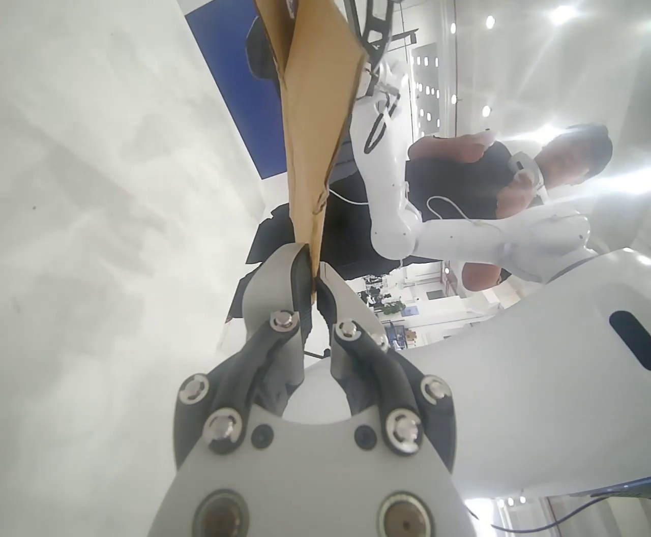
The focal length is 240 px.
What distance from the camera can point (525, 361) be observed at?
0.922 ft

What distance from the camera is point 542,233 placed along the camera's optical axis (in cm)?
40.6

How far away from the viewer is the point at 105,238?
20.8 centimetres

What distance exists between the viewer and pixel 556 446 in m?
0.232

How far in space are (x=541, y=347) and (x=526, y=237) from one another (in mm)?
245

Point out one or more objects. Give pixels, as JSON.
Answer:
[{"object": "carton", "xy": [313, 127]}]

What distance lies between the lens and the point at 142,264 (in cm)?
24.0

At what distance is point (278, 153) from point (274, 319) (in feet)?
2.273

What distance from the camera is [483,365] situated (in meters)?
0.306

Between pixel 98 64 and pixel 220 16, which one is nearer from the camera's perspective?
pixel 98 64

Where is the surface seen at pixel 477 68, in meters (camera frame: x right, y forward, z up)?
(3.477, 4.883, 4.309)

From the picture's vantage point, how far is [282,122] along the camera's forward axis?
24.58 inches

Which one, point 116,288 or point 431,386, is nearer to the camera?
point 431,386

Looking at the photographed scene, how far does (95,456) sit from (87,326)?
0.096 metres

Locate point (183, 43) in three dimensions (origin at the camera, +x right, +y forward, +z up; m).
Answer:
(-0.220, 0.376, 0.372)

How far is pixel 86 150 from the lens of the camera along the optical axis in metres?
0.202

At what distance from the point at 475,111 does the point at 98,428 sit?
23.828ft

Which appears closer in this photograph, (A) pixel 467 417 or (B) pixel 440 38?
(A) pixel 467 417
